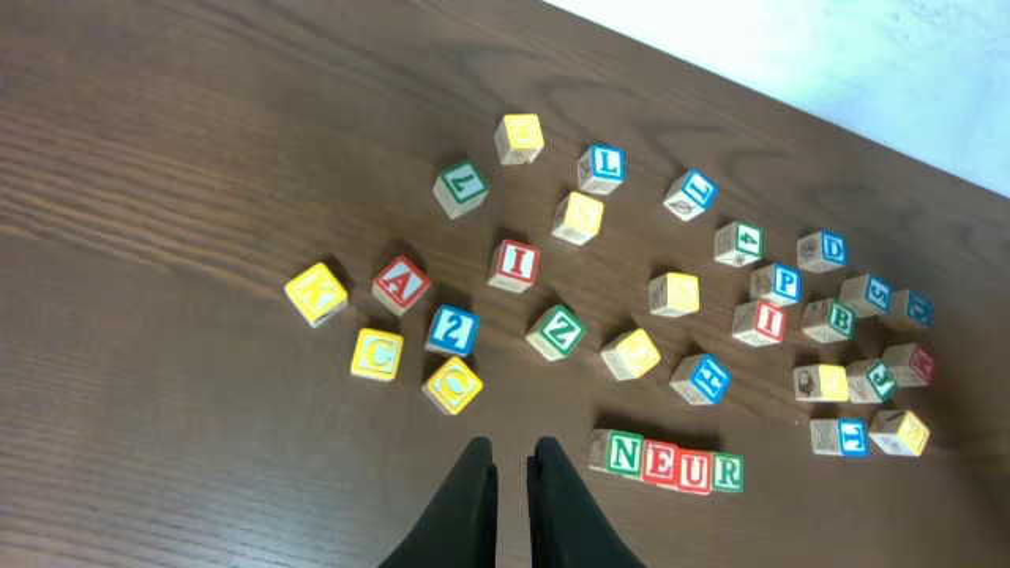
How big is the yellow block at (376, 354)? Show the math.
True size ≈ 3.1 cm
Endpoints: (372, 378), (382, 331)
Apparent size = √((382 − 372)² + (378 − 331)²) = 48 px
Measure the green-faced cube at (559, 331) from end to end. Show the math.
True size ≈ 3.6 cm
Endpoints: (540, 351), (573, 318)
Apparent size = √((573 − 540)² + (351 − 318)²) = 47 px
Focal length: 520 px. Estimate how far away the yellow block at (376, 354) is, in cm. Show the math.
Distance from the camera = focal length × true size ÷ apparent size = 520 × 3.1 ÷ 48 = 33.6 cm
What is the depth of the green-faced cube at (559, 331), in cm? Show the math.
Distance from the camera = focal length × true size ÷ apparent size = 520 × 3.6 ÷ 47 = 39.8 cm
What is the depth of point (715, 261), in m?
0.485
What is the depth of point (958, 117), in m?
0.548
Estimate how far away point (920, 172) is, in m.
0.610
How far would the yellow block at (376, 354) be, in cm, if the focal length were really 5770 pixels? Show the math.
Distance from the camera = focal length × true size ÷ apparent size = 5770 × 3.1 ÷ 48 = 372.6 cm
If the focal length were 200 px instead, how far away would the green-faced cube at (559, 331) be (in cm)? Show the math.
Distance from the camera = focal length × true size ÷ apparent size = 200 × 3.6 ÷ 47 = 15.3 cm
